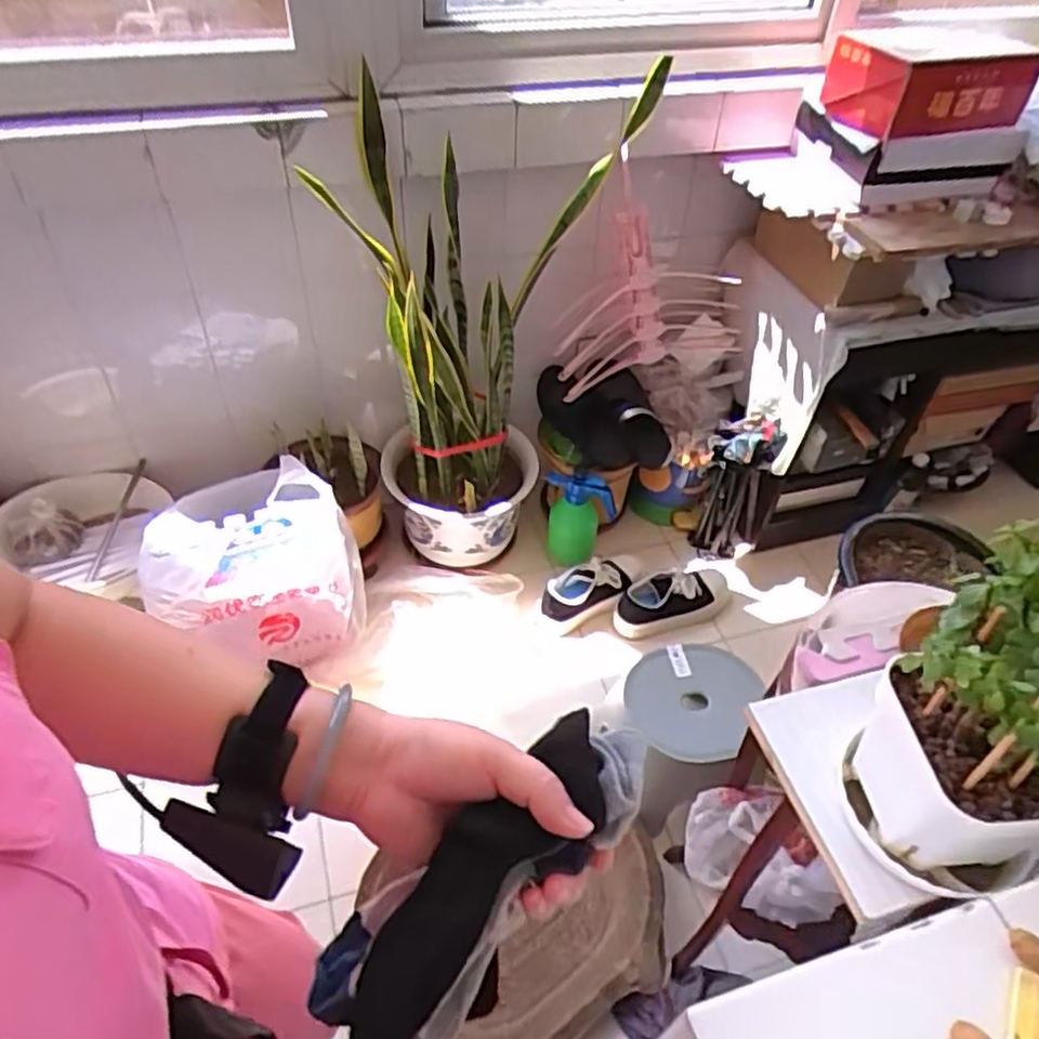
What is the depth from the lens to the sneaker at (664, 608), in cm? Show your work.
Opposite edges: (612, 617), (727, 583)
True span across the line of sight ≈ 25.1 cm
Span in the image = √((727 - 612)² + (617 - 583)²) = 120 px
Focal length ≈ 780 px
Depth = focal length × true span / span in the image = 780 × 25.1 / 120 = 163.2 cm
